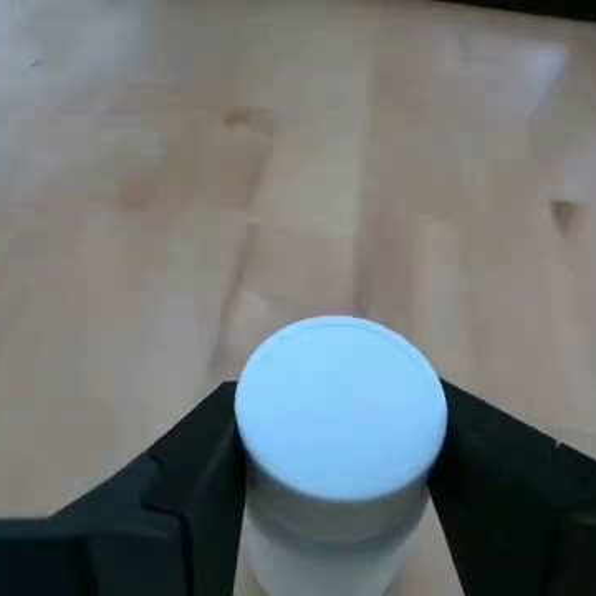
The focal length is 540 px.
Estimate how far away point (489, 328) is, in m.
0.206
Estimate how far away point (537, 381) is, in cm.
19.1
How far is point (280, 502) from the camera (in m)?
0.083
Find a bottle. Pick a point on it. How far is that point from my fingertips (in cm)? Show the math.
Where the fingertips would meet: pixel (327, 397), depth ≈ 11.0 cm
Bottle: pixel (341, 399), depth ≈ 8.8 cm
Forward = object depth - fingertip depth = 8.8 - 11.0 = -2.2 cm
Right of the fingertips ≈ 0.0 cm
Down from the fingertips ≈ -0.3 cm
Distance = √(forward² + right² + down²) = √((-2.2)² + 0.0² + (-0.3)²) = 2.2 cm
